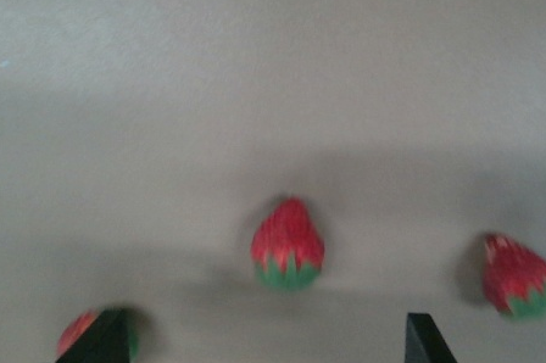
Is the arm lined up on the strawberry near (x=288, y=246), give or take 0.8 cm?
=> No.
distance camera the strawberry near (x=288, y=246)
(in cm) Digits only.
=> 19.2
